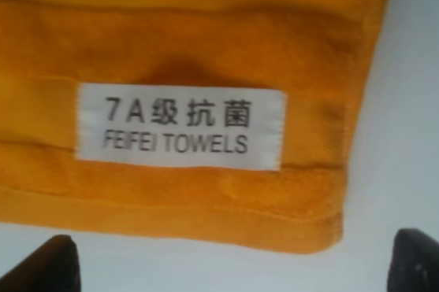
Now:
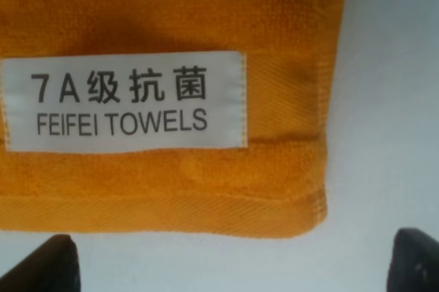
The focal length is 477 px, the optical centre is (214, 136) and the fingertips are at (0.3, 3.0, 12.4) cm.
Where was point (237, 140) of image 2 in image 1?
[271, 164]
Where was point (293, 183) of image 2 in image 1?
[315, 206]
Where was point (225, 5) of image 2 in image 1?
[274, 53]
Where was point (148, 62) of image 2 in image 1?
[204, 94]
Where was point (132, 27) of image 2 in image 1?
[195, 65]
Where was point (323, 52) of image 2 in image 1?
[352, 96]
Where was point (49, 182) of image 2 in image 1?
[106, 188]
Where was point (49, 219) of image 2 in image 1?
[100, 221]
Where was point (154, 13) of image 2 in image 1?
[214, 55]
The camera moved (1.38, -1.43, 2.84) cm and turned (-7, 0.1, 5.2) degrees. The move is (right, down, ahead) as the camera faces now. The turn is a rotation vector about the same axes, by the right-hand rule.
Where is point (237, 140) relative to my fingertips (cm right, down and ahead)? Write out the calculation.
In image 1: (271, 164)
Lens distortion: small
Without the rotation = (271, 164) rotated by (7, -0.1, -5.2) degrees = (270, 100)
Parallax in y = 100 - 140 = -40 px
Pixels from centre = 100 - 136 = -36 px
Depth = (focal length * move down - pixels from centre * move ahead) / parallax = (477 * (-1.43) - (-36) * 2.84) / (-40) = (-682.11 - (-102.24)) / (-40) = -579.87 / (-40) = 14.5 cm
Right of the camera = (x - centre x) * depth / focal length = (237 - 214) * 14.5 / 477 = 0.7 cm
Down from the camera = (y - centre y) * depth / focal length = (140 - 136) * 14.5 / 477 = 0.1 cm
Offset = (right, down, depth) - fingertips = (0.7, 0.1, 14.5) - (0.3, 3.0, 12.4) = (0.4, -2.9, 2.1) cm
Between the fingers? no
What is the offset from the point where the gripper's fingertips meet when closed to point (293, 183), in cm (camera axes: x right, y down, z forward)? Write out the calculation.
In image 1: (315, 206)
Lens distortion: small
Without the rotation = (315, 206) rotated by (7, -0.1, -5.2) degrees = (316, 138)
Parallax in y = 138 - 183 = -45 px
Pixels from centre = 138 - 136 = 2 px
Depth = (focal length * move down - pixels from centre * move ahead) / parallax = (477 * (-1.43) - 2 * 2.84) / (-45) = (-682.11 - 5.68) / (-45) = -687.79 / (-45) = 15.3 cm
Right of the camera = (x - centre x) * depth / focal length = (293 - 214) * 15.3 / 477 = 2.5 cm
Down from the camera = (y - centre y) * depth / focal length = (183 - 136) * 15.3 / 477 = 1.5 cm
Offset = (right, down, depth) - fingertips = (2.5, 1.5, 15.3) - (0.3, 3.0, 12.4) = (2.2, -1.5, 2.9) cm
Between the fingers? no
